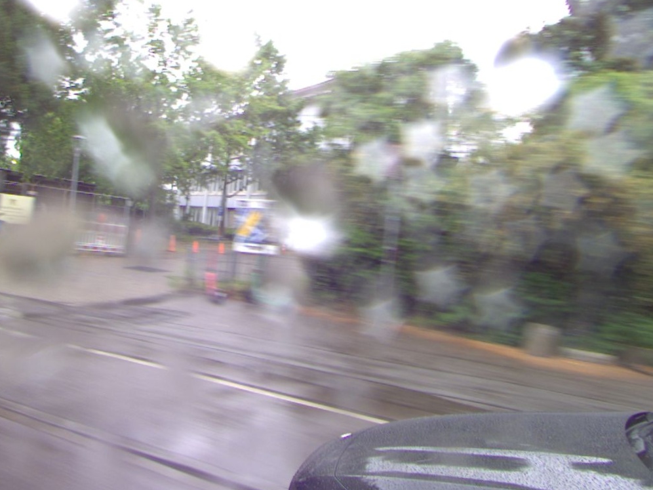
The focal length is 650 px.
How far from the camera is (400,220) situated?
1147 cm

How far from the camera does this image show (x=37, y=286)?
12555mm

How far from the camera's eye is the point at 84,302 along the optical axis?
446 inches

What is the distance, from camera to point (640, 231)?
9.59 m

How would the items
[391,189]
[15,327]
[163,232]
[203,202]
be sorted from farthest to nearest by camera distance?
[203,202]
[163,232]
[391,189]
[15,327]

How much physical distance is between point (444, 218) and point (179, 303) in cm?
500

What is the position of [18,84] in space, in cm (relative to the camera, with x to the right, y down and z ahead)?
(-764, -387, 1517)

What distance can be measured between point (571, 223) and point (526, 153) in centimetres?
141

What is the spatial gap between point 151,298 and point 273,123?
3228 centimetres

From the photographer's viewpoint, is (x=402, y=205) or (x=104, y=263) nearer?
(x=402, y=205)

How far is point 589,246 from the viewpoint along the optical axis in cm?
1055

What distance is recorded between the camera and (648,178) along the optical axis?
37.5 feet

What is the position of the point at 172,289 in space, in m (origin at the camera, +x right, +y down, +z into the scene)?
(-3.33, 0.94, 13.68)

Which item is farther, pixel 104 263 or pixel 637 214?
pixel 104 263

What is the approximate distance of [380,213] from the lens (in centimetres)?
1173

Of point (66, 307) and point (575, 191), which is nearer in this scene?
point (575, 191)

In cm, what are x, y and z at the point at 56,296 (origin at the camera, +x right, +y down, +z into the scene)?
(-514, 94, 1173)

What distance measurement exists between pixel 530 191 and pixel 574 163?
37.8 inches

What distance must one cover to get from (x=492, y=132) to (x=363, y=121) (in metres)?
2.38

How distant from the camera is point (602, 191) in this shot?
9.81 metres

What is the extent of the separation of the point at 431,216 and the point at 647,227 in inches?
119

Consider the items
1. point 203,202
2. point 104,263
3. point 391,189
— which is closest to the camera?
point 391,189

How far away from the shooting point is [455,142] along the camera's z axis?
1292cm
